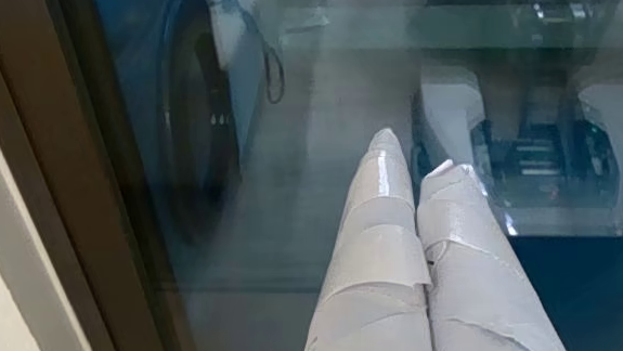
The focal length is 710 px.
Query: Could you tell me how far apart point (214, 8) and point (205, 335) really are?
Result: Approx. 494 mm.
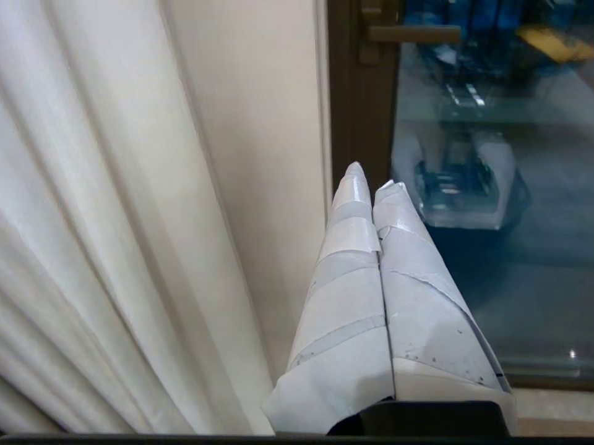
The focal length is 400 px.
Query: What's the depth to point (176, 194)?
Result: Approx. 529 mm.
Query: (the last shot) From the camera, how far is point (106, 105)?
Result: Approx. 442 mm.
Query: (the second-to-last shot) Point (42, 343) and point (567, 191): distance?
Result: Approx. 635 mm.
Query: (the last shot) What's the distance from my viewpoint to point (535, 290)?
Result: Approx. 968 mm.
